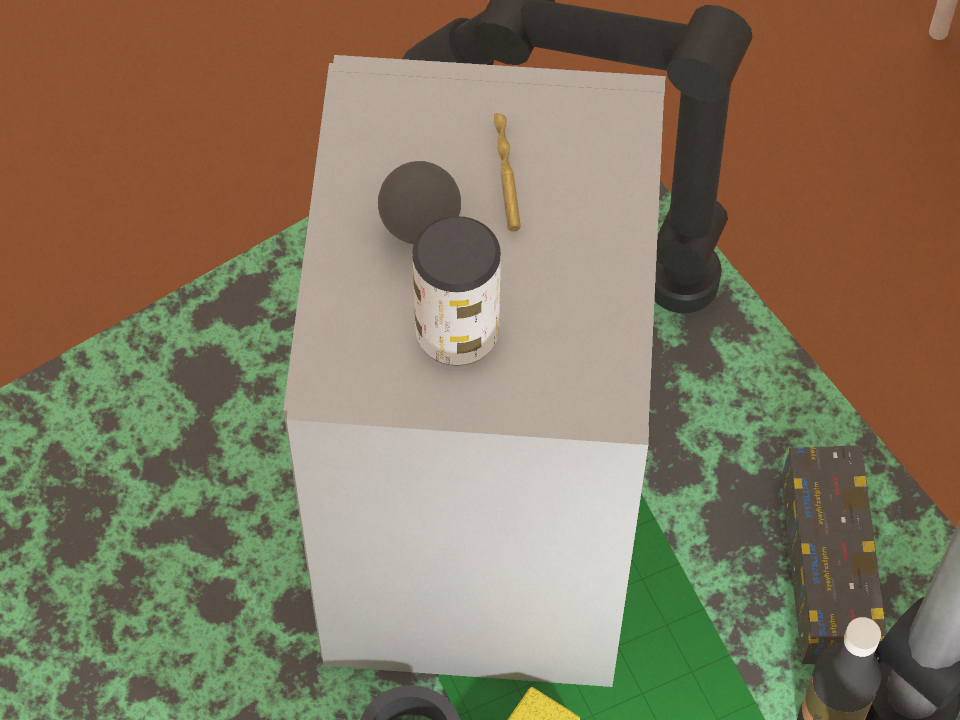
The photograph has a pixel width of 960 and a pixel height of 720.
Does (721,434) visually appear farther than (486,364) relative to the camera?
Yes

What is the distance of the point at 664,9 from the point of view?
3.471 meters

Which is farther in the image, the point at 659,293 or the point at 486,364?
the point at 659,293

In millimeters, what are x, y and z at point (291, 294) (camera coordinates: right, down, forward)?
(-199, -69, 2459)

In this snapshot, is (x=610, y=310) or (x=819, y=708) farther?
(x=819, y=708)

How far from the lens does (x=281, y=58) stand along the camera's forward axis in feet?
11.239

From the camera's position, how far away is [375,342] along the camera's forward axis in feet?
6.018

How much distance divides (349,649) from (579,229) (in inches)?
21.37

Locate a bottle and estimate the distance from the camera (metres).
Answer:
[845, 676], 2.074 metres

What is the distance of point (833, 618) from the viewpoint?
7.244ft

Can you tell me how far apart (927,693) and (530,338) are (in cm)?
55.0

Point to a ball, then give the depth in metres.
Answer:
(417, 198), 1.824 metres

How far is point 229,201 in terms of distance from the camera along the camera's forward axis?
3305 millimetres

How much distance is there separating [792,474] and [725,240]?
3.395ft

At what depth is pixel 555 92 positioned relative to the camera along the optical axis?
1950mm

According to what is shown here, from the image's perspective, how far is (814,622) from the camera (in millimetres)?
2206

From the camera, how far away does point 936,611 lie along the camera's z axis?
6.573ft

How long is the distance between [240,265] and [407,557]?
57.0cm

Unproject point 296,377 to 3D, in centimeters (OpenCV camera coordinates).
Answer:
(-14.3, 1.4, 181.9)
